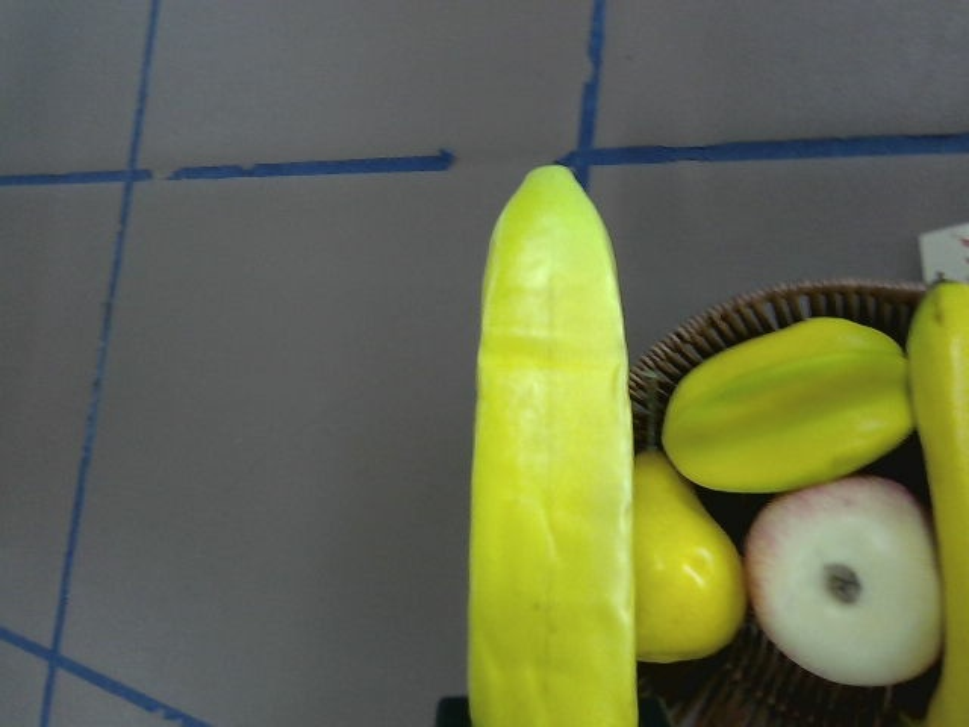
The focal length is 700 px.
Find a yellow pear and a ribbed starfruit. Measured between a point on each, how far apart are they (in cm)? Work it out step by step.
Yellow pear: at (691, 594), depth ≈ 27.4 cm
Ribbed starfruit: at (795, 408), depth ≈ 27.8 cm
Offset across the image ≈ 8.4 cm
Depth offset = 27.8 - 27.4 = 0.4 cm
Total distance = sqrt(offset across the image^2 + depth offset^2) = sqrt(8.4^2 + 0.4^2) = 8.4 cm
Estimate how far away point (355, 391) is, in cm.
46.1
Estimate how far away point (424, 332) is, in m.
0.442
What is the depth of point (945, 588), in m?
0.238
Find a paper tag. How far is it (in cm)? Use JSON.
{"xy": [944, 249], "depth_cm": 32.0}
